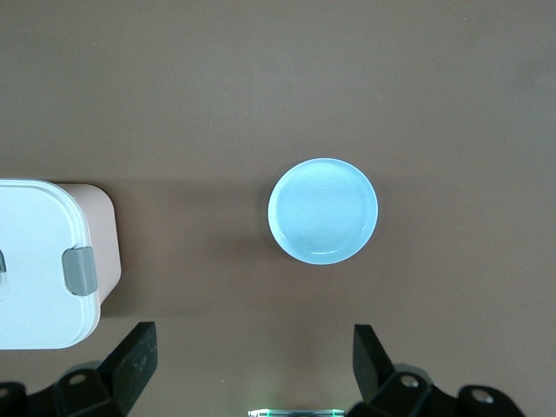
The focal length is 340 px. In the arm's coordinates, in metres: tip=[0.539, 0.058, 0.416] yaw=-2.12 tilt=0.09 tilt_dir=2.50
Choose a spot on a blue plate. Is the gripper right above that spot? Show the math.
Blue plate: pixel (323, 204)
Spot straight below the gripper: (273, 194)
Gap right in the picture ≈ 0.086 m
Gap up in the picture ≈ -0.019 m
Picture right, in the arm's axes = (cos(yaw), sin(yaw)) = (cos(-2.12), sin(-2.12)) = (-0.522, -0.853)
Picture up, in the arm's axes = (-sin(yaw), cos(yaw)) = (0.853, -0.522)
Move = gap right × picture right + gap up × picture up = 0.086 × (-0.522, -0.853) + (-0.019) × (0.853, -0.522) = (-0.061, -0.063) m
Goal = tip + move = (0.539, 0.058) + (-0.061, -0.063) = (0.478, -0.005) m
Distance to move = √((-0.061)² + (-0.063)²) = 0.088 m
Lined up (within 0.02 m)? 0.088 ≥ 0.02, so no
